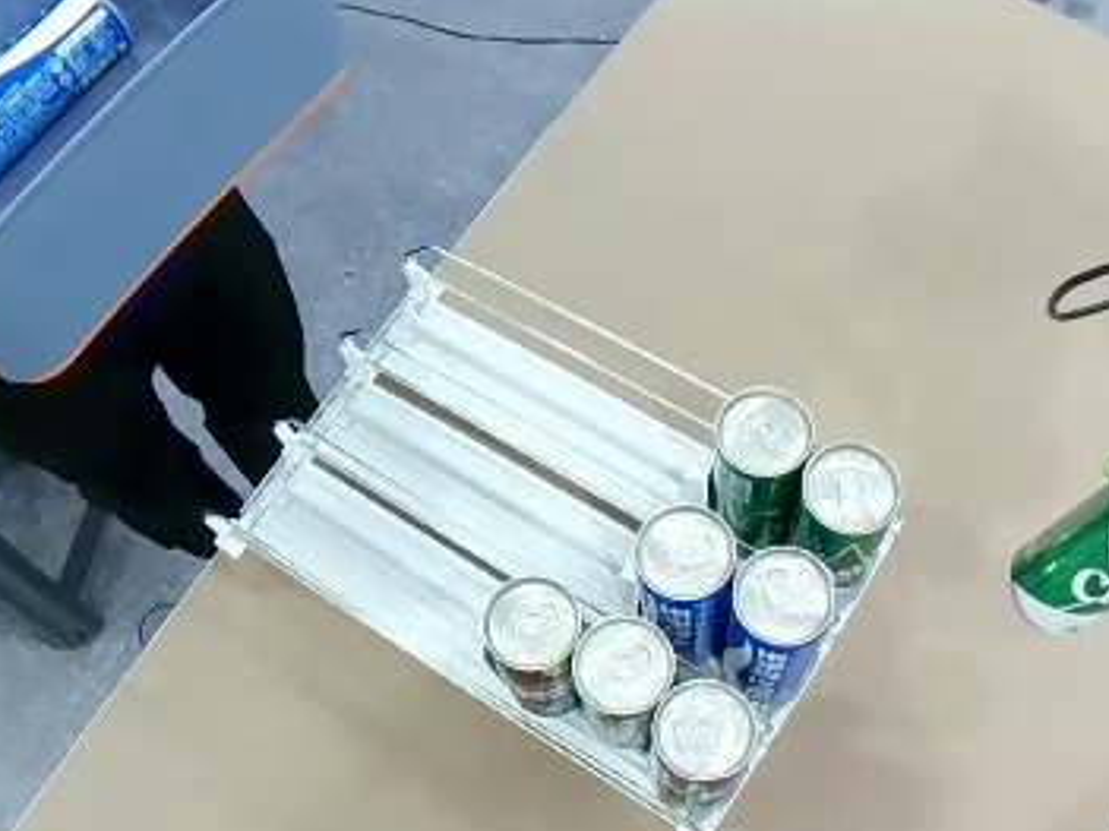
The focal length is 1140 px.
Q1. Not the pixel distance, the real one: how far is the rack seen at column 500, row 440 from the blue can seen at column 684, row 541? A rough figure will do.
A1. 22 centimeters

Q2. Please work out how wide the blue can seen at column 684, row 541 is. A rough figure will do.
A2. 4 centimeters

Q3. Pick the farther one: the blue can seen at column 684, row 541 or the rack.
A3. the rack

